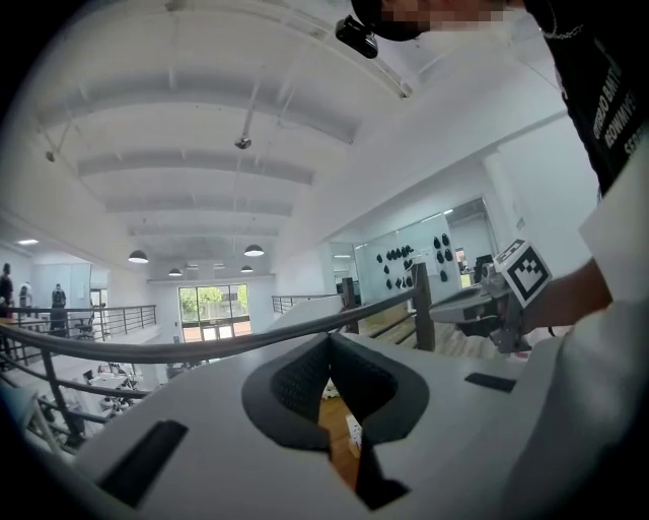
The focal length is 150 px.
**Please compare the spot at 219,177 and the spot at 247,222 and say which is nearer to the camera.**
The closer one is the spot at 219,177.

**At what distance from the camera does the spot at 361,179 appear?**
Somewhere near 2.32 m.

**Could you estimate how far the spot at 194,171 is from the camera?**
About 2.38 m.

